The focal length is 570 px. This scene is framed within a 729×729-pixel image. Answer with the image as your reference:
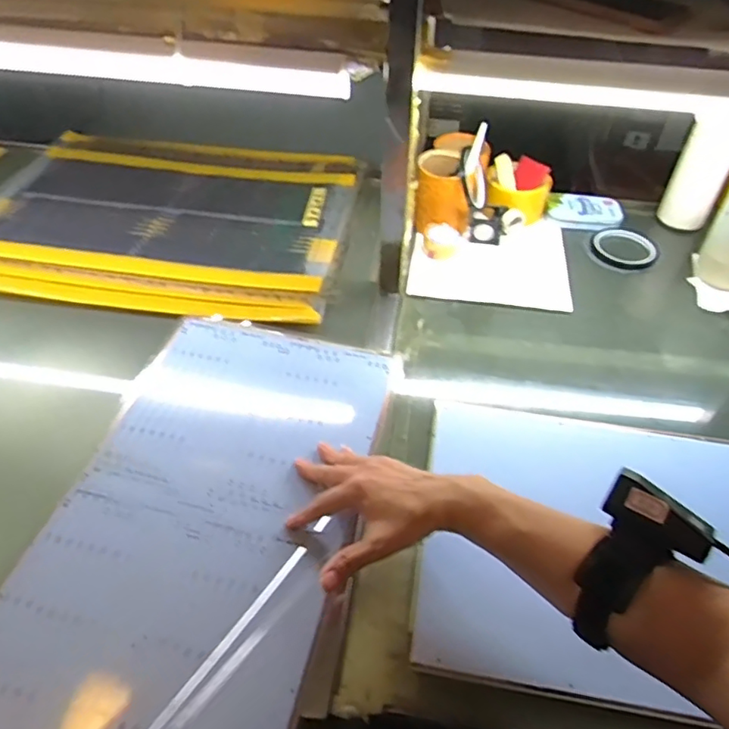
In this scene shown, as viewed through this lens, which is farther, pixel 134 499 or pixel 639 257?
pixel 639 257

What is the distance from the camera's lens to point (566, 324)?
759 mm

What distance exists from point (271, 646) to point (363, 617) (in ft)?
0.259

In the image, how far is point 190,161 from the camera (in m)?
0.998

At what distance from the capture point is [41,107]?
1.429 meters

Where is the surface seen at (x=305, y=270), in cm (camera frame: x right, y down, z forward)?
(-8.1, -13.0, 78.8)

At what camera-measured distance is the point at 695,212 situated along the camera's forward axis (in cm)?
96.0

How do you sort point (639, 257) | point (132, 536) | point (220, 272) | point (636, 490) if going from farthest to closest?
point (639, 257) → point (220, 272) → point (132, 536) → point (636, 490)

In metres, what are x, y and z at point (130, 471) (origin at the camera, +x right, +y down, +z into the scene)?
(-0.227, 0.104, 0.563)

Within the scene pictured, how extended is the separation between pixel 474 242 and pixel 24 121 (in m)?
1.271

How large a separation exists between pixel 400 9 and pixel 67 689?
633 millimetres

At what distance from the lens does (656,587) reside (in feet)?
1.181

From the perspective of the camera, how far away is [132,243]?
0.832 meters

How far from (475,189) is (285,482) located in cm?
52.7

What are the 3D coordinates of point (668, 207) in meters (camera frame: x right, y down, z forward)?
(0.539, -0.278, 0.998)

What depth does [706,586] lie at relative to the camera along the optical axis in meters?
0.366

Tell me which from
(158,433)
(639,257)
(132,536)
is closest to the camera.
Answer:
(132,536)

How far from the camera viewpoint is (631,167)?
1483 mm

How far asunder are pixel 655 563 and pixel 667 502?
4.2cm

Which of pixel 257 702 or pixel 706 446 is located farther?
pixel 706 446

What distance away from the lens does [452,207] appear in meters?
0.835

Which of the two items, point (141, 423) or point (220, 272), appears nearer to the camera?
point (141, 423)

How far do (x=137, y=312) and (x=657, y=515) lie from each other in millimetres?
629
